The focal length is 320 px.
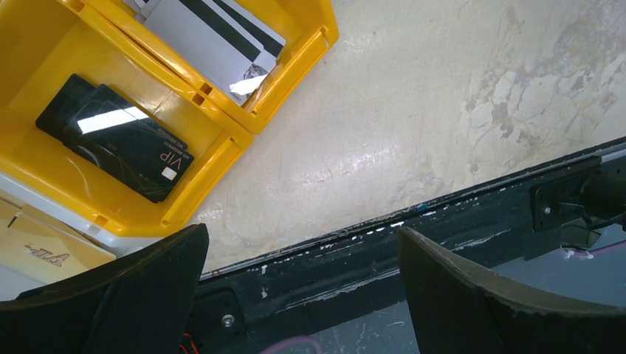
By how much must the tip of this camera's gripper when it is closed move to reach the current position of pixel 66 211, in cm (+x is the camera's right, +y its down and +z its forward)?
(-16.7, -0.2, 7.0)

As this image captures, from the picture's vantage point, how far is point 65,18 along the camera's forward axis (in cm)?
23.9

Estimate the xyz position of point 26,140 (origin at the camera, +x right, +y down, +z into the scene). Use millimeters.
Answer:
(-219, -30, 236)

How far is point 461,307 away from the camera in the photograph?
3.28 inches

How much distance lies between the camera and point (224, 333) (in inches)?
14.04

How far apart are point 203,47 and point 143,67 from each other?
7.3cm

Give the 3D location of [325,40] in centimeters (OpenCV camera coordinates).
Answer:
(0.7, -12.2, 27.7)

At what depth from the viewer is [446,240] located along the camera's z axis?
1.357ft

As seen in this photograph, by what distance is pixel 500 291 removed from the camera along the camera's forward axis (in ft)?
0.246

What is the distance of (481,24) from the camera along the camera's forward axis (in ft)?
1.176

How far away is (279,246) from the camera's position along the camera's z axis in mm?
357

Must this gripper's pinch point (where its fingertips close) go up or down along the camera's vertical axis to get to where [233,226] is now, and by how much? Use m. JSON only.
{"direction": "down", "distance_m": 0.025}

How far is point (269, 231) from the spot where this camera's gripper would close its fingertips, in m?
0.208

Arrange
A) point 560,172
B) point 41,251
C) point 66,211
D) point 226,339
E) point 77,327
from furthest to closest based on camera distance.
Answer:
point 560,172
point 226,339
point 41,251
point 66,211
point 77,327

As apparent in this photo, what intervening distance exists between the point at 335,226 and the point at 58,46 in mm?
306

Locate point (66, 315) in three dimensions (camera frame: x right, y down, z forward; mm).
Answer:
(-51, 28, 64)

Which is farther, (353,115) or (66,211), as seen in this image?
(353,115)

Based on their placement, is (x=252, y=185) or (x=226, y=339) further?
(x=226, y=339)

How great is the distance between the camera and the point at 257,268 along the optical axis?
0.352 metres

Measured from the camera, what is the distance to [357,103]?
341 mm

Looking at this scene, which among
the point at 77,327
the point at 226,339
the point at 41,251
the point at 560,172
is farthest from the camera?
the point at 560,172

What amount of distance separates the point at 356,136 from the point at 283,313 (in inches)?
8.70

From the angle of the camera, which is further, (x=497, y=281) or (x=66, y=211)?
(x=66, y=211)

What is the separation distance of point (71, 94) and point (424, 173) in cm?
36.1

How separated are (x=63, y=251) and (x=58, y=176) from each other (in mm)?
100

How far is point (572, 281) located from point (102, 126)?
665 mm

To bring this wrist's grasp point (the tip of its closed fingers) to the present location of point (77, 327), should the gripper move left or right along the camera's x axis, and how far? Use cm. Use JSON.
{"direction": "left", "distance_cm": 4.3}
